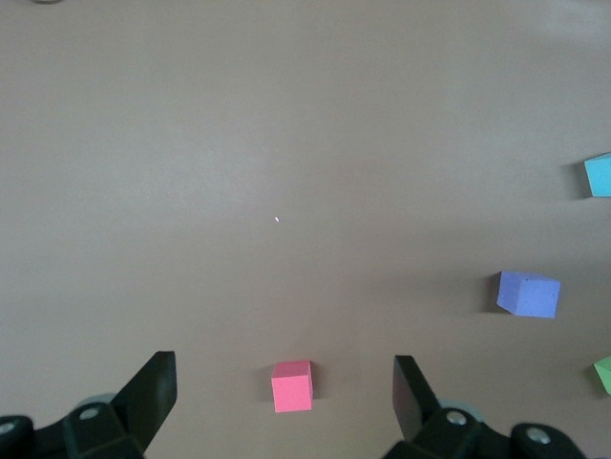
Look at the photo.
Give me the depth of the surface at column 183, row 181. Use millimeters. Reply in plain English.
From the viewpoint of this photo, the surface at column 183, row 181 is 629 mm away.
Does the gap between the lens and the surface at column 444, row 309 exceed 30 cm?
yes
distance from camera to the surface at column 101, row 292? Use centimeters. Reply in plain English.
From the lens, the surface at column 101, row 292 is about 65.2 cm away.
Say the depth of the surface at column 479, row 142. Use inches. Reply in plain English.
The depth of the surface at column 479, row 142 is 24.0 in.
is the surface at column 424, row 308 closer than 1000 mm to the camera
yes
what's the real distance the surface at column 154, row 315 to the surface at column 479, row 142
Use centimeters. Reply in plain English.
The vector from the surface at column 154, row 315 to the surface at column 479, row 142 has a length of 63.3 cm.
